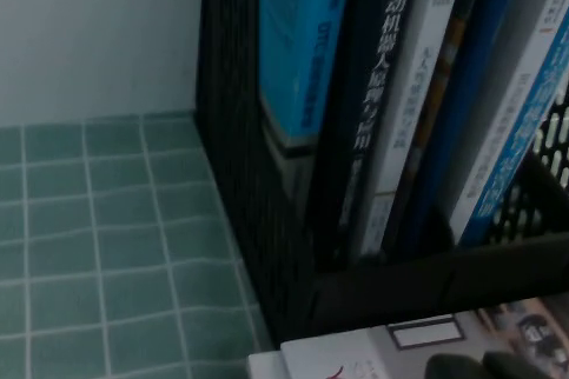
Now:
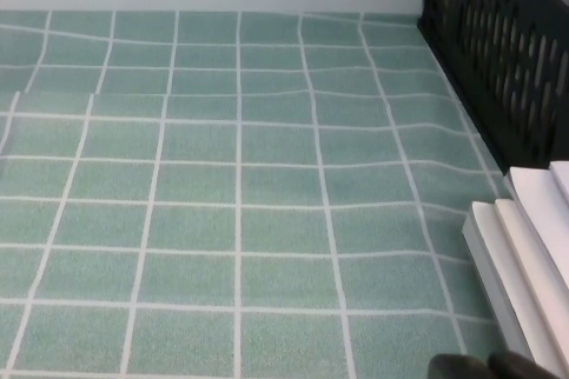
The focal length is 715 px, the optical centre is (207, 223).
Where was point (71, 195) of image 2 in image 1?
out of view
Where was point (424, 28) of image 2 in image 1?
[198, 124]
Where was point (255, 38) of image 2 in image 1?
[40, 153]
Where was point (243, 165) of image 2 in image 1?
[32, 335]
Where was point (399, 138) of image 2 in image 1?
[173, 279]
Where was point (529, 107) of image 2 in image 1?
[271, 267]
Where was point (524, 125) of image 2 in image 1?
[270, 280]
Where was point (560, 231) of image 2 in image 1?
out of view
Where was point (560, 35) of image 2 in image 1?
[283, 226]
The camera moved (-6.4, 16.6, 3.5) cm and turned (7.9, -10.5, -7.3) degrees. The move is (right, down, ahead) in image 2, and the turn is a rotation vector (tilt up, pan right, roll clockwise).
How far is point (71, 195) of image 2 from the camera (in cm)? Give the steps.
Match in image 1: out of view, so can't triangulate
Depth ~ 41.5 cm
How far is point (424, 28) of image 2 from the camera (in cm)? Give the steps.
Match in image 1: (198, 124)
Lens distortion: small
Without the rotation = (198, 124) rotated by (-7.9, 10.5, 7.3) degrees = (336, 231)
Parallax in y = 231 - 28 = 203 px
Pixels from centre = 231 - 223 = 8 px
Depth = (focal length * move down - pixels from centre * move ahead) / parallax = (715 * 16.6 - 8 * 3.5) / 203 = (11869 - 28) / 203 = 11841 / 203 = 58.3 cm
